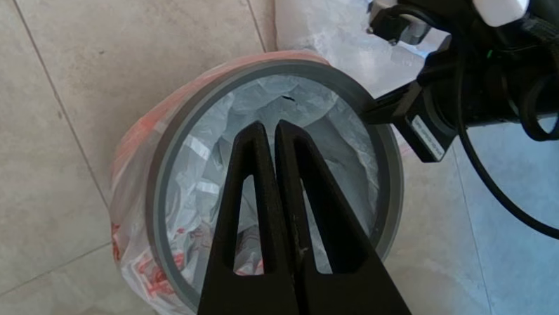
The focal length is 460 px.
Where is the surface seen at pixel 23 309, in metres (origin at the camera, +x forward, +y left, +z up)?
(0.605, 0.355, -0.212)

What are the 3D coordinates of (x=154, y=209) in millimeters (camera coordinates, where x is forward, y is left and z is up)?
(338, 94, -39)

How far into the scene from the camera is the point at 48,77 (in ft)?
1.94

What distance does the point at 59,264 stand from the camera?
619 mm

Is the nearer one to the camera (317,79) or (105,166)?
(317,79)

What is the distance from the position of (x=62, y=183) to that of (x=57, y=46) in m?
0.19

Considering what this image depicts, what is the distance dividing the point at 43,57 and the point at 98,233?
0.836 feet

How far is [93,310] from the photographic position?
0.65 metres

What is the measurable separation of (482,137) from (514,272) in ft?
1.06

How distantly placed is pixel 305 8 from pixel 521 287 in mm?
808

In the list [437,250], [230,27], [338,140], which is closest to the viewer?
[338,140]

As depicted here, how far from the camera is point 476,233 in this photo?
987 millimetres

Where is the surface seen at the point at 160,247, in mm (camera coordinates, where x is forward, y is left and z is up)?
(344, 91, -69)

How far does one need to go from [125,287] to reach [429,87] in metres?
0.52

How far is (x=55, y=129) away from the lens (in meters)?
0.60

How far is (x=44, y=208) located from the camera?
23.80 inches

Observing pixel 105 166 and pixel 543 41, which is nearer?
pixel 543 41

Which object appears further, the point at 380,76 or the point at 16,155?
the point at 380,76

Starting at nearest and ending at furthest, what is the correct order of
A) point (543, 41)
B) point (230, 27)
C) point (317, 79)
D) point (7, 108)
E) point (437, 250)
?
point (543, 41)
point (317, 79)
point (7, 108)
point (230, 27)
point (437, 250)

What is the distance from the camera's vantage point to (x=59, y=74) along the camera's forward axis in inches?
23.48

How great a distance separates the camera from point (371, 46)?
2.218ft

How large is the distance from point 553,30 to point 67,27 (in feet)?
1.81

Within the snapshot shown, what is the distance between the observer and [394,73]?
68.2cm
